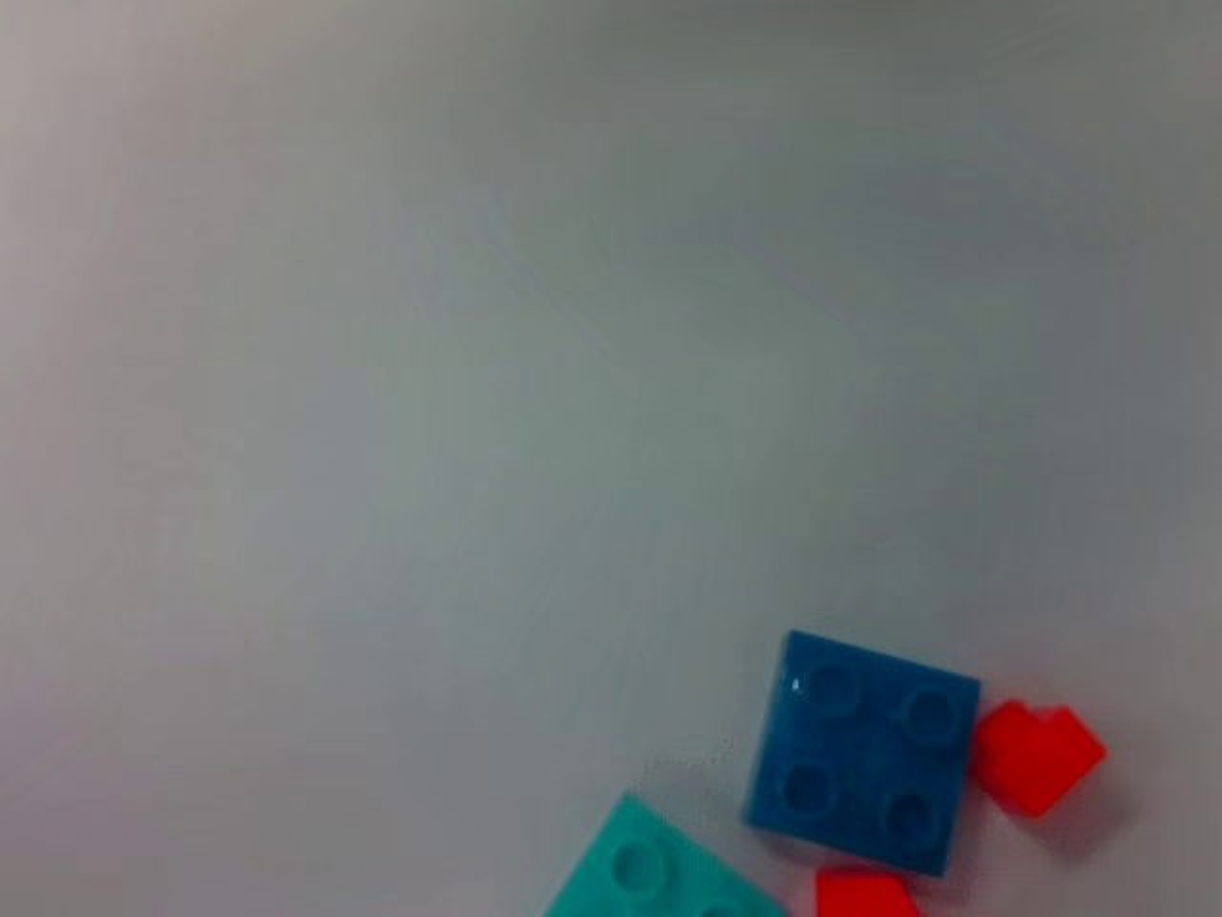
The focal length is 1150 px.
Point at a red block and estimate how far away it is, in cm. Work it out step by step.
Location: (1028, 753)
Edges: (987, 792), (1072, 712)
Size in pixels = sqrt((1072 - 987)^2 + (792 - 712)^2) = 117 px
Physical size ≈ 1.8 cm
Depth = focal length * physical size / size in pixels = 1150 * 1.8 / 117 = 17.7 cm
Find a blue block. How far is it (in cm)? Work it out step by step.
Location: (867, 734)
Edges: (764, 730), (964, 776)
Size in pixels = sqrt((964 - 764)^2 + (776 - 730)^2) = 205 px
Physical size ≈ 3.1 cm
Depth = focal length * physical size / size in pixels = 1150 * 3.1 / 205 = 17.4 cm
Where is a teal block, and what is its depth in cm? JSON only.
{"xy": [642, 870], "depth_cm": 17.9}
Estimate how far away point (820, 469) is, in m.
0.204
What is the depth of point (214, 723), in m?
0.194
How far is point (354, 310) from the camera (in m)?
0.212
